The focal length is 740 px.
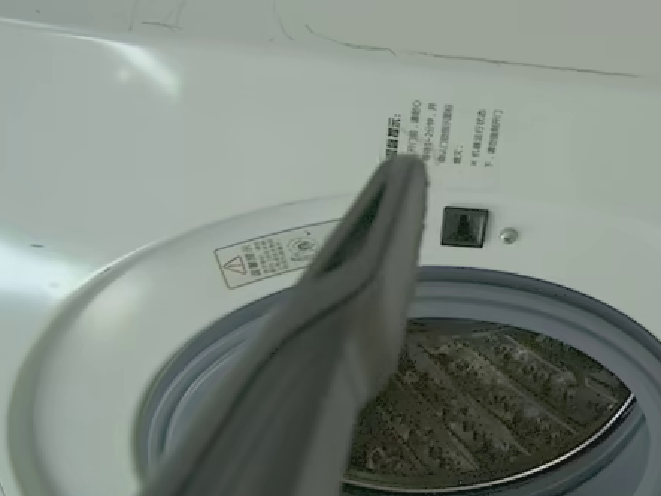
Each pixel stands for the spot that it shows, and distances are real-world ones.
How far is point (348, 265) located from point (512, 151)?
224mm

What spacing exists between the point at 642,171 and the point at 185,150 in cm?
19.1

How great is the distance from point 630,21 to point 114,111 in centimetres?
22.3

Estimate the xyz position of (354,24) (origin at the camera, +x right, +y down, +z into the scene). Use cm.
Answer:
(0.8, -9.0, 30.2)

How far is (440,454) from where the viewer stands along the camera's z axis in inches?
26.82

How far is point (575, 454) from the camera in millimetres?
614

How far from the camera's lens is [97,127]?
1.073 feet

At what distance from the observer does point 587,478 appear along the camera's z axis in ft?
1.903

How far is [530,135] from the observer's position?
29.7 cm

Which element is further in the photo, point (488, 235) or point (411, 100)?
point (488, 235)

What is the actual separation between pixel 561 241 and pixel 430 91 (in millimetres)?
115

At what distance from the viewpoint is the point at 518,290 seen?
382 millimetres

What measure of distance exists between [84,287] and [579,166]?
23.3cm

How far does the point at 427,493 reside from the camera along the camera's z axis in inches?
25.55

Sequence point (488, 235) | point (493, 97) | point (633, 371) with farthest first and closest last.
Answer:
point (633, 371)
point (488, 235)
point (493, 97)

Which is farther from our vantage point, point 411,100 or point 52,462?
point 52,462

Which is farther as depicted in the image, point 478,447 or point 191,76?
point 478,447

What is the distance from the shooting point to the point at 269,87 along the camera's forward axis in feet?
0.991

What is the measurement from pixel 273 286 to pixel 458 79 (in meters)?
0.159

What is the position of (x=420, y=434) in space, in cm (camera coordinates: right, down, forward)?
(8.0, 16.5, 69.2)

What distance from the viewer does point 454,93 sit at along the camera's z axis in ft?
0.950

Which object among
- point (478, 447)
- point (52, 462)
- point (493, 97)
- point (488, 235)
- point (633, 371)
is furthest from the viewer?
point (478, 447)

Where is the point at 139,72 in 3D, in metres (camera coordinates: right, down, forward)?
(-0.071, -0.068, 0.307)
